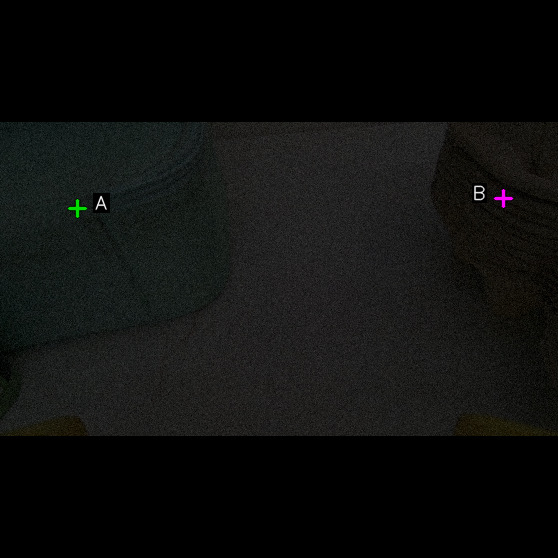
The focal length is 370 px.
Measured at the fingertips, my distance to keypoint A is 13.0 cm.
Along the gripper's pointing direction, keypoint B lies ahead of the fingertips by 7.7 cm.
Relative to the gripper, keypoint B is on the right.
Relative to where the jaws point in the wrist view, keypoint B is 4.6 cm up.
